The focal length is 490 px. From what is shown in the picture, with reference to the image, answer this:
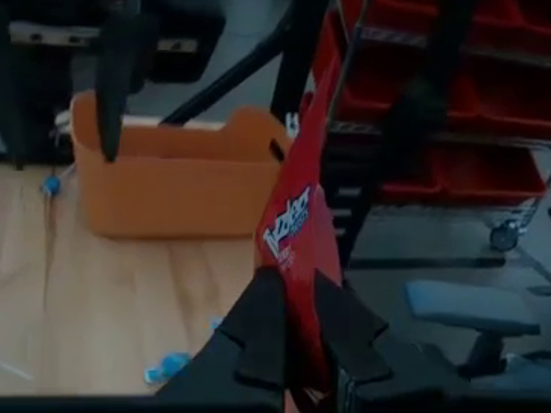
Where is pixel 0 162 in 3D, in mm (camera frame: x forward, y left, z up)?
(642, 379, 61)

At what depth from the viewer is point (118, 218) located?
1.806 ft

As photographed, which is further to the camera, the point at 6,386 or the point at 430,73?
the point at 430,73

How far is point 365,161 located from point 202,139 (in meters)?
0.33

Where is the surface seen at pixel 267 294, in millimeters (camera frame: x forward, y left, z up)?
(89, 2, -16)

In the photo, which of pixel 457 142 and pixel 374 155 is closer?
pixel 374 155

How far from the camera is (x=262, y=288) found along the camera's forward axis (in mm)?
93

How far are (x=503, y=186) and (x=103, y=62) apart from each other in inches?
89.98

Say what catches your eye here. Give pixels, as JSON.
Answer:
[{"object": "red packet", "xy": [295, 326]}]

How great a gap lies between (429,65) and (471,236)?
2015 mm

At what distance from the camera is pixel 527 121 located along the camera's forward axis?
200.9 centimetres

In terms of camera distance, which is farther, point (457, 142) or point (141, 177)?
point (457, 142)

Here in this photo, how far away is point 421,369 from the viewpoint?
6.4cm

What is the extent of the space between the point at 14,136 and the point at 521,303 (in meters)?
1.00

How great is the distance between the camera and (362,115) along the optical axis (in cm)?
171.0

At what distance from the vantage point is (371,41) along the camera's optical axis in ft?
5.28

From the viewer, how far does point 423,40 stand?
1636 mm

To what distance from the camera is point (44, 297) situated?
18.58 inches
